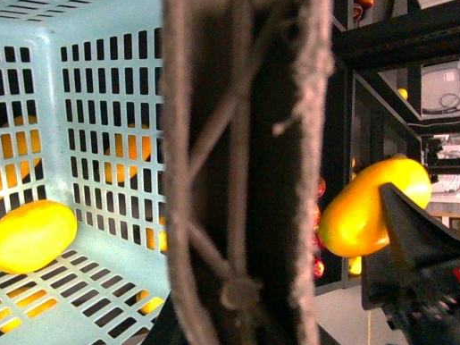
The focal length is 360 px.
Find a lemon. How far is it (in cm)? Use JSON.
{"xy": [29, 235], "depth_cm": 30.3}
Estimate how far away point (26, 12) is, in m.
0.268
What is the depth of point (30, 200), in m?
0.341
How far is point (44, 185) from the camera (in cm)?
35.1
